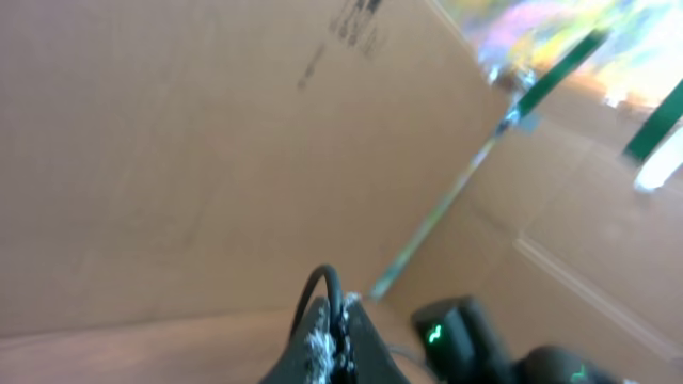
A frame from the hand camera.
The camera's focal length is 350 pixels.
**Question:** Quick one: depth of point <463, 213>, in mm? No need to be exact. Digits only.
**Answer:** 1062

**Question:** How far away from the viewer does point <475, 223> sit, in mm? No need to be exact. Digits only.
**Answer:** 1033

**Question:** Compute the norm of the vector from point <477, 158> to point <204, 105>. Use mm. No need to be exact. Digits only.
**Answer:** 833

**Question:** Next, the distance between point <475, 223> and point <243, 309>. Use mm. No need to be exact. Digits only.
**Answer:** 690

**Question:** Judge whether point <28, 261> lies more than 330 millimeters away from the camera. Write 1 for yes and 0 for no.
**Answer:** 1

